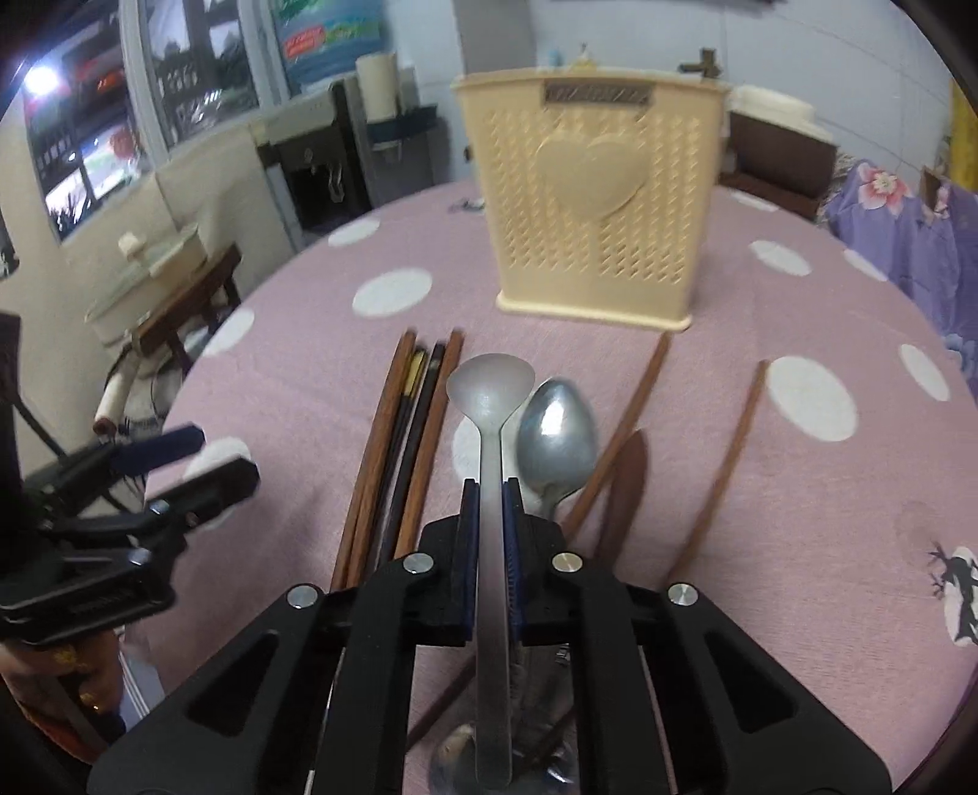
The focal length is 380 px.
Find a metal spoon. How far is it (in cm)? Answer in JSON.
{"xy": [558, 434], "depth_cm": 15.9}
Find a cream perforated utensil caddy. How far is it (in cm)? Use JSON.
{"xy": [599, 167], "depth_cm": 16.0}
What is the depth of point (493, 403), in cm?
16.0
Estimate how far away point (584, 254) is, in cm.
20.6
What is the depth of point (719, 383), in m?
0.186
